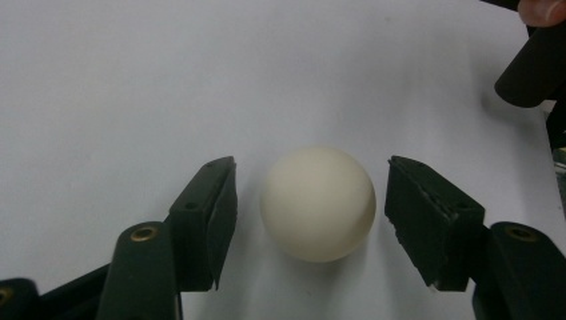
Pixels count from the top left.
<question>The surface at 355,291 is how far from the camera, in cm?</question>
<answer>That's 10.9 centimetres.</answer>
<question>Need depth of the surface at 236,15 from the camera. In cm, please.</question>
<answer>20.1 centimetres from the camera.</answer>
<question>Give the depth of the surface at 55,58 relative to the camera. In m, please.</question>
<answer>Roughly 0.155 metres.</answer>
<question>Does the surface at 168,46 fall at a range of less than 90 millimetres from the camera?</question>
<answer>nope</answer>
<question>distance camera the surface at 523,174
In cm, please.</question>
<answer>Looks like 15.5 centimetres.</answer>
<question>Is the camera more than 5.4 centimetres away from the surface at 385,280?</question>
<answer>yep</answer>
